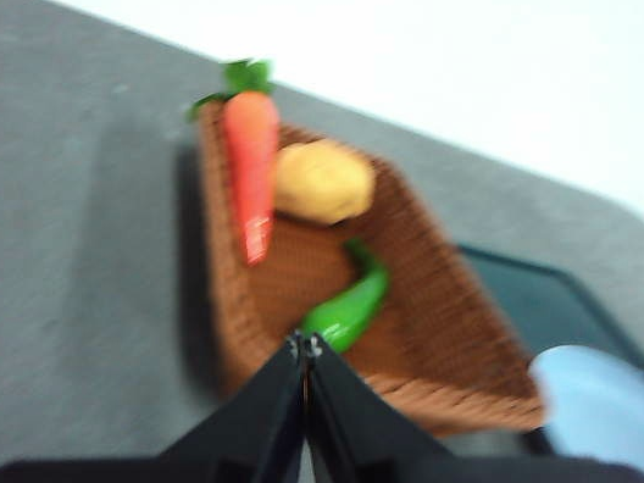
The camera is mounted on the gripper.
1. i need the depth for the brown wicker basket located at (442, 300)
Give it in centimeters.
38.9 cm
2. Calculate the distance from the point at (123, 60) to the potato located at (325, 182). Give it in centimeters.
30.9 cm
3. Let me know the depth of the carrot located at (251, 167). Give it in centimeters.
38.9 cm
4. Work out how far the pepper located at (350, 305) is from the camera's viewpoint. Give it in centimeters.
33.0 cm
5. I'm trying to tell which is farther from the camera, the point at (123, 60) or the potato located at (325, 182).
The point at (123, 60)
6. Need depth of the point at (514, 89) from the camera. Give it in centimeters.
89.2 cm
7. Estimate how far the carrot located at (251, 167) lies from the point at (81, 322) in the physical scene. Give it in centimeters.
16.1 cm
8. What distance is the point at (81, 322) from the camera at? Give it in centimeters.
28.1 cm
